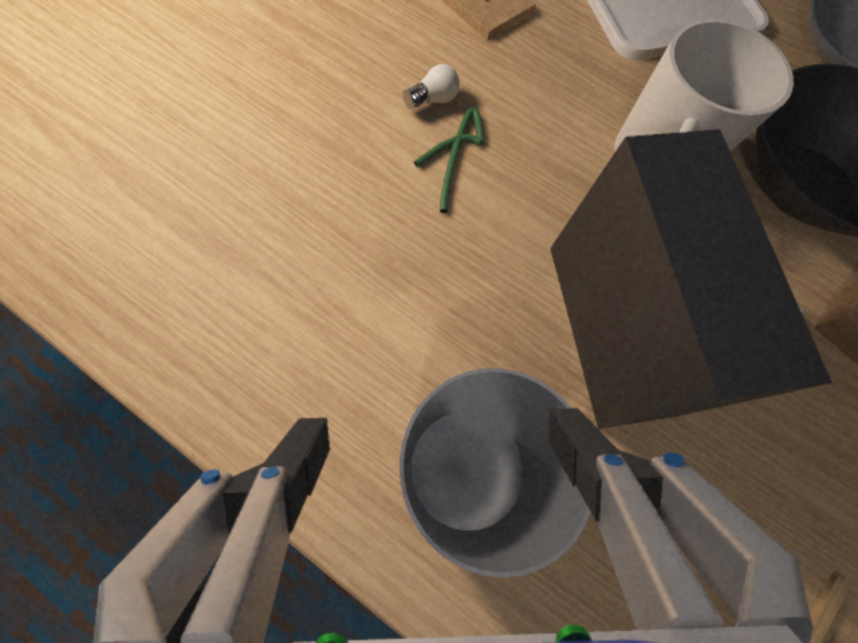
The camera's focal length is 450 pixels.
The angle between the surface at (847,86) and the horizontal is 58 degrees.
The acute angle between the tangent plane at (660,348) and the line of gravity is 0 degrees.
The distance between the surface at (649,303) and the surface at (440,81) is 255 millimeters.
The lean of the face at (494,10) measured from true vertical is 90 degrees.
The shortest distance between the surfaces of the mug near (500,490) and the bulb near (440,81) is 248 millimeters.
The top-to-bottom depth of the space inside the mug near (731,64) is 86 millimeters.
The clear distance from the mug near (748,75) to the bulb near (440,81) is 143 millimeters.
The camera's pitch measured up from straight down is 20 degrees.
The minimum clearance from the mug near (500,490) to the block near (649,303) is 28 millimeters.
